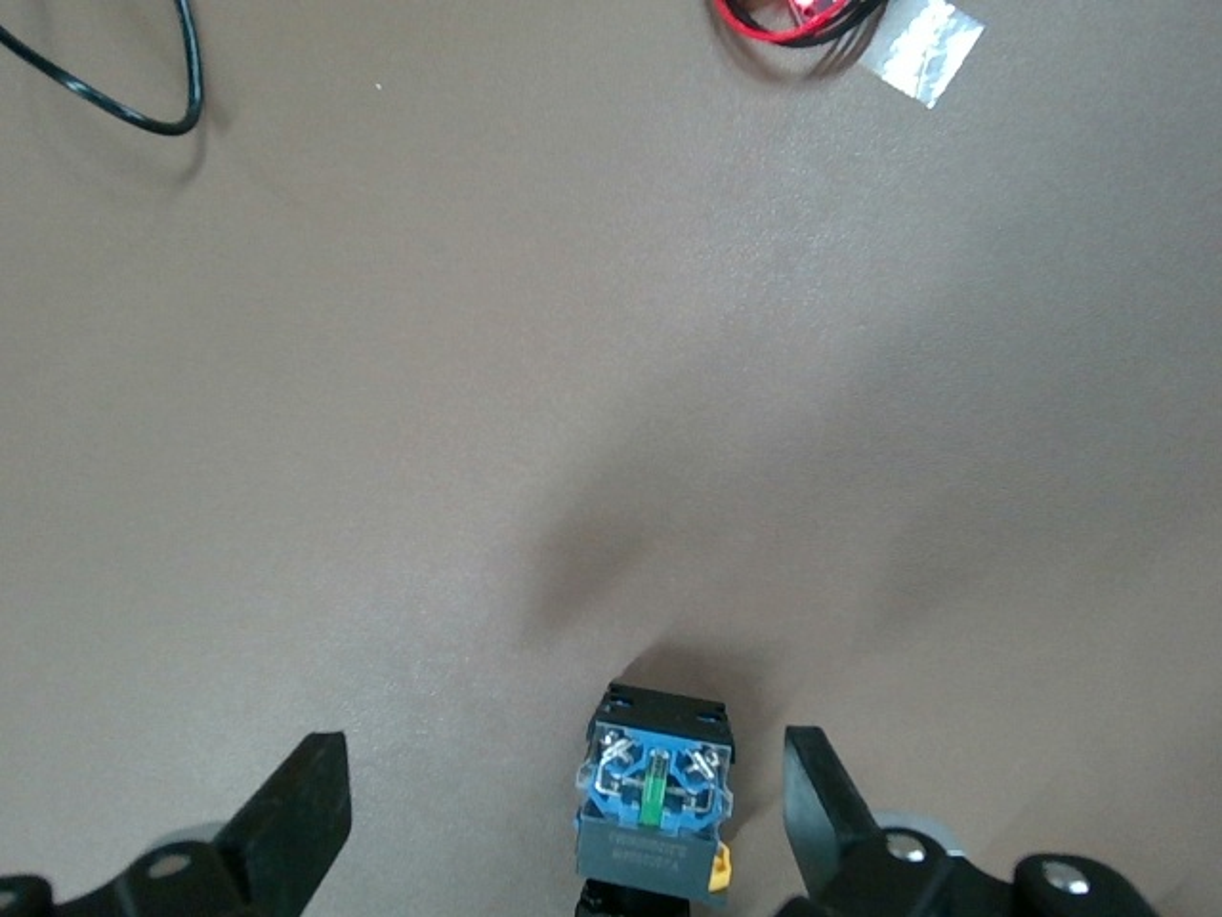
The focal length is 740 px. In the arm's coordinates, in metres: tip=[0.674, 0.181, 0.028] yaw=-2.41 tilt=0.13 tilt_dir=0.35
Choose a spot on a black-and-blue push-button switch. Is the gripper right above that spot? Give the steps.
Black-and-blue push-button switch: pixel (653, 799)
Spot straight below the gripper: (586, 711)
Gap right in the picture ≈ 0.017 m
Gap up in the picture ≈ -0.015 m
Picture right, in the arm's axes = (cos(yaw), sin(yaw)) = (cos(-2.41), sin(-2.41)) = (-0.744, -0.668)
Picture up, in the arm's axes = (-sin(yaw), cos(yaw)) = (0.668, -0.744)
Move = gap right × picture right + gap up × picture up = 0.017 × (-0.744, -0.668) + (-0.015) × (0.668, -0.744) = (-0.023, 0.000) m
Target = tip + move = (0.674, 0.181) + (-0.023, 0.000) = (0.651, 0.181) m
Distance to move = √((-0.023)² + 0.000²) = 0.023 m
Lined up (within 0.02 m)? 0.023 ≥ 0.02, so no
